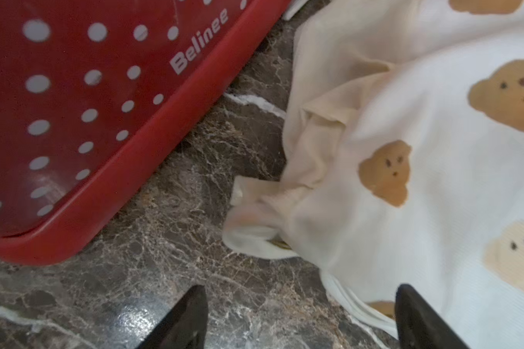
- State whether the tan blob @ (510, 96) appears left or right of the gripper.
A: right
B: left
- A
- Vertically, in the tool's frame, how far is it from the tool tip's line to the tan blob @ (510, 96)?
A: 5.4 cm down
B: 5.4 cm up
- B
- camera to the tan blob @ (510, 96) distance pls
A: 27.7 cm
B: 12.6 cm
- B
